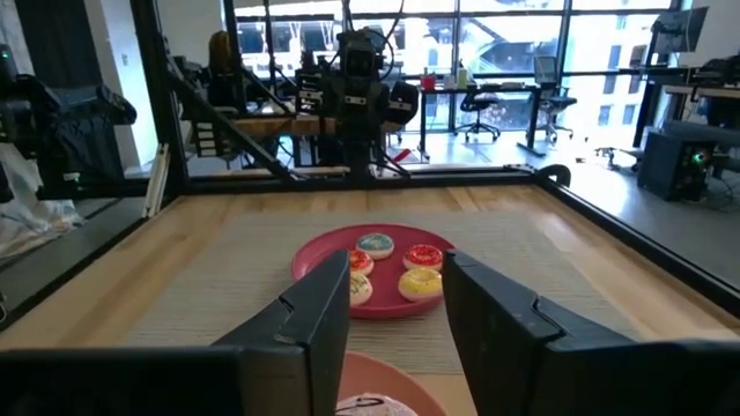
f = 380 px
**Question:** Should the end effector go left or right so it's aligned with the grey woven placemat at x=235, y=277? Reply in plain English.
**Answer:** The grey woven placemat at x=235, y=277 lies to the gripper's left.

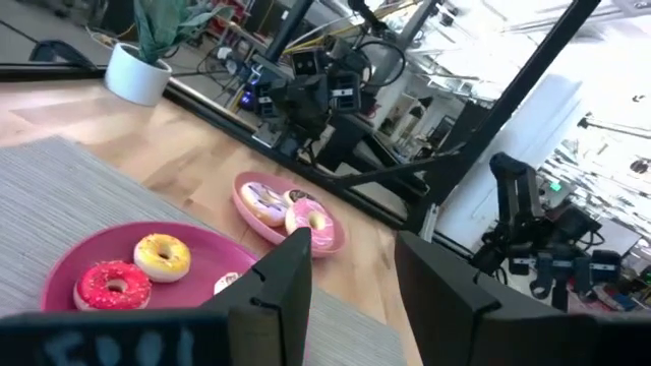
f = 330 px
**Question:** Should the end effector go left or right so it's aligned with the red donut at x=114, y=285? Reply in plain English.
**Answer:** The red donut at x=114, y=285 lies to the gripper's left.

